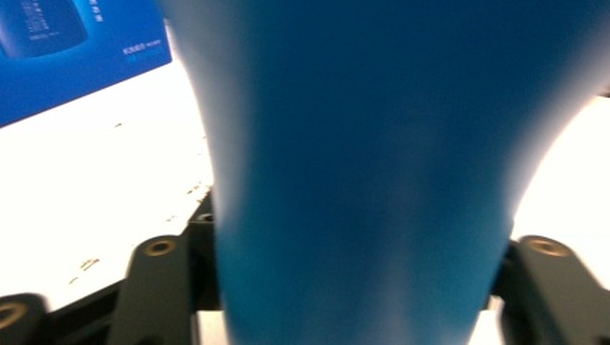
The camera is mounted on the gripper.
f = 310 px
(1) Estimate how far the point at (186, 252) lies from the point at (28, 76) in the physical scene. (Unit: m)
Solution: My estimate is 0.298 meters.
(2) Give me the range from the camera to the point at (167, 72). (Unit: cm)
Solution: That's 35.5 centimeters.
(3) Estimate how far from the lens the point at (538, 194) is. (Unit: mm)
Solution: Its depth is about 198 millimeters.
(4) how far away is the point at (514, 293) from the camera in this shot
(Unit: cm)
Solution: Close to 6.9 centimeters.
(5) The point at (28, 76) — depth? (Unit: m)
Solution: About 0.263 meters.
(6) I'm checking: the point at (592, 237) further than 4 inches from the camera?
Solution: Yes
